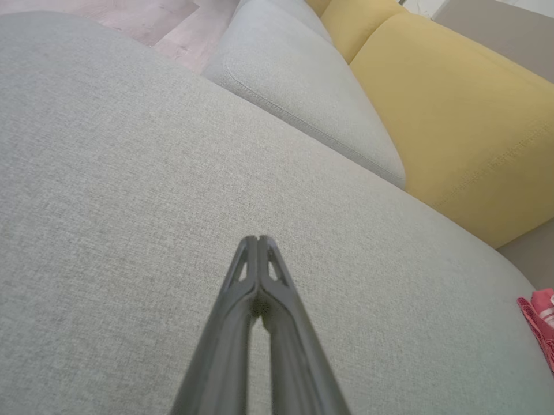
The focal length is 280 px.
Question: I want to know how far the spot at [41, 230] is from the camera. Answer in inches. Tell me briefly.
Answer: The depth at the spot at [41, 230] is 6 inches.

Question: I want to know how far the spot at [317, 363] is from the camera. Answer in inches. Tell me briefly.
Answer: The depth at the spot at [317, 363] is 2 inches.

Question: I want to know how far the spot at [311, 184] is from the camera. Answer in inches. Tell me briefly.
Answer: The depth at the spot at [311, 184] is 13 inches.

